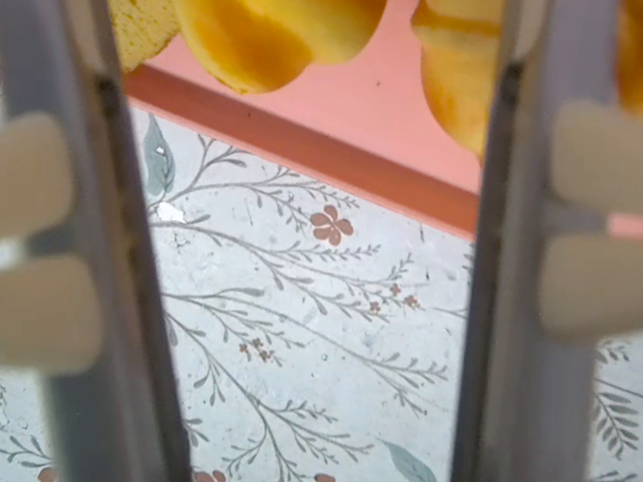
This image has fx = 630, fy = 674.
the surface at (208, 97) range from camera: 210 mm
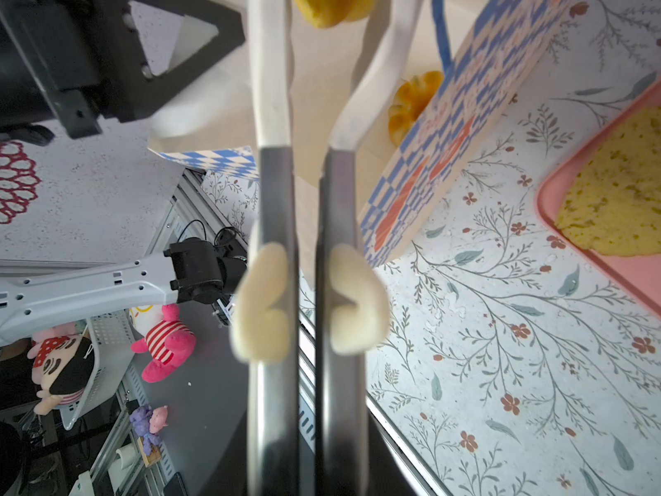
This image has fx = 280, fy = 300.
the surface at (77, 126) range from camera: 112 mm
